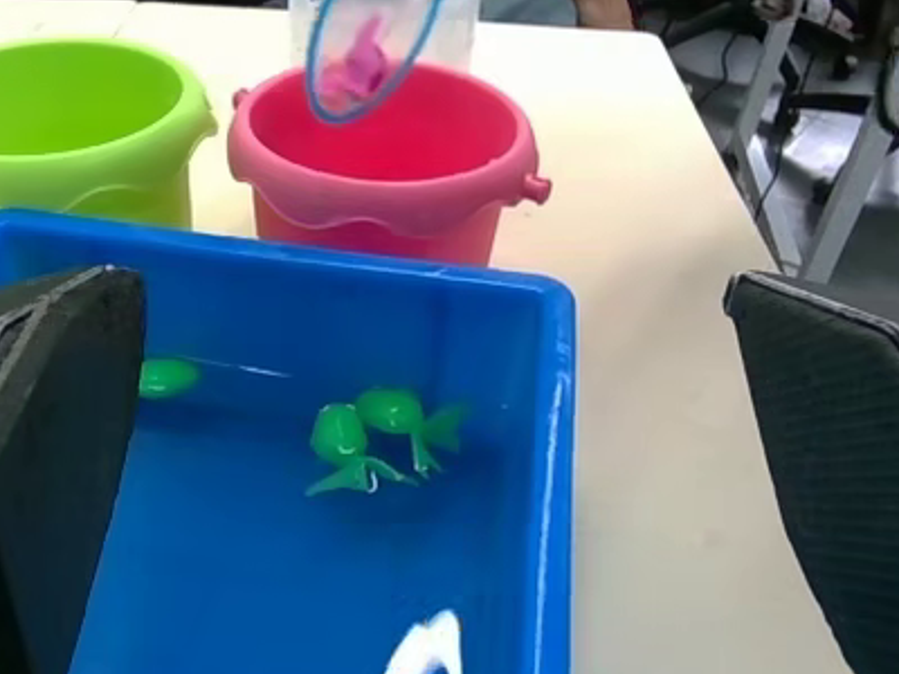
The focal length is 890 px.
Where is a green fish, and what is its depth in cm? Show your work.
Pixel: (387, 410)
Edges: (385, 389), (453, 451)
Apparent size = sqrt((453 - 385)^2 + (451 - 389)^2) = 92 px
Real size ≈ 3.0 cm
Distance = focal length * real size / apparent size = 890 * 3.0 / 92 = 29.0 cm
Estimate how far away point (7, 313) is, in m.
0.07
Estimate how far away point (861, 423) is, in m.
0.07
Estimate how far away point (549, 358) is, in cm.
23.0
